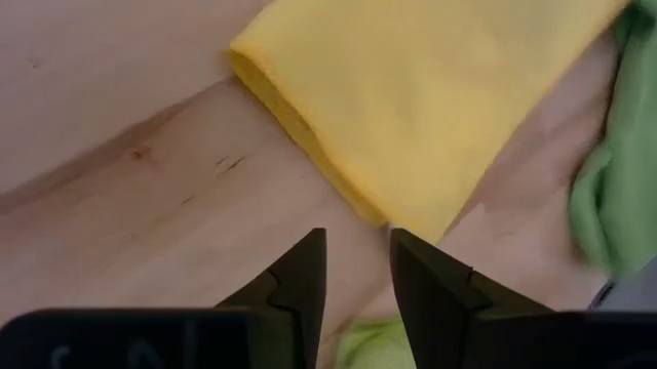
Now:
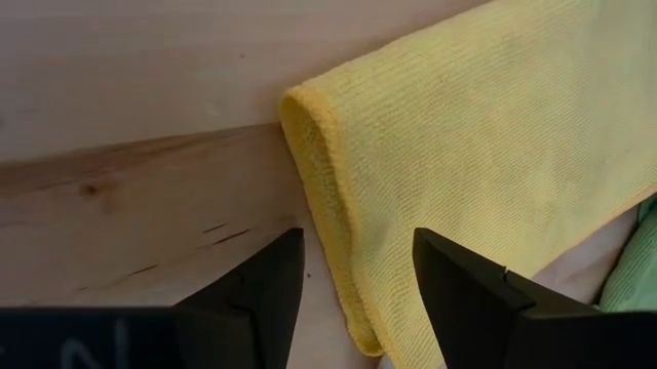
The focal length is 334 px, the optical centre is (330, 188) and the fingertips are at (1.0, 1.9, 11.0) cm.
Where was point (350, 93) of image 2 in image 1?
[271, 33]
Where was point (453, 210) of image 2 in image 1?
[400, 96]
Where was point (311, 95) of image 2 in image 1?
[245, 46]
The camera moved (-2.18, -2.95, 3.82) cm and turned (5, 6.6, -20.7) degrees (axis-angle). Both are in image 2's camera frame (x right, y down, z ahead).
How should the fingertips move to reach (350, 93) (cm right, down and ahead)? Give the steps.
Match in image 1: (271, 33)
Lens distortion: small
With the camera's turn undone = (271, 33) rotated by (-5, -6.6, 20.7) degrees = (287, 47)
Disparity in x = 287 − 350 = -63 px
Pixels from centre = 287 − 330 = -43 px
Depth = (focal length × move right − pixels from centre × move ahead) ÷ disparity = (334 × (-2.18) − (-43) × 3.82) ÷ (-63) = (-728.12 − (-164.26)) ÷ (-63) = -563.86 ÷ (-63) = 9.0 cm
Right of the camera = (x − centre x) × depth ÷ focal length = (350 − 330) × 9.0 ÷ 334 = 0.5 cm
Down from the camera = (y − centre y) × depth ÷ focal length = (93 − 188) × 9.0 ÷ 334 = -2.6 cm
From the fingertips = (right, down, depth) − fingertips = (0.5, -2.6, 9.0) − (1.0, 1.9, 11.0) = (-0.5, -4.5, -2.0) cm
Between the fingers? no
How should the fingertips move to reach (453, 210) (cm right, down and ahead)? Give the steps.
Match in image 1: (400, 96)
Lens distortion: small
With the camera's turn undone = (400, 96) rotated by (-5, -6.6, 20.7) degrees = (382, 150)
Disparity in x = 382 − 453 = -71 px
Pixels from centre = 382 − 330 = 52 px
Depth = (focal length × move right − pixels from centre × move ahead) ÷ disparity = (334 × (-2.18) − 52 × 3.82) ÷ (-71) = (-728.12 − 198.64) ÷ (-71) = -926.76 ÷ (-71) = 13.1 cm
Right of the camera = (x − centre x) × depth ÷ focal length = (453 − 330) × 13.1 ÷ 334 = 4.8 cm
Down from the camera = (y − centre y) × depth ÷ focal length = (210 − 188) × 13.1 ÷ 334 = 0.9 cm
From the fingertips = (right, down, depth) − fingertips = (4.8, 0.9, 13.1) − (1.0, 1.9, 11.0) = (3.8, -1.0, 2.1) cm
Between the fingers? no
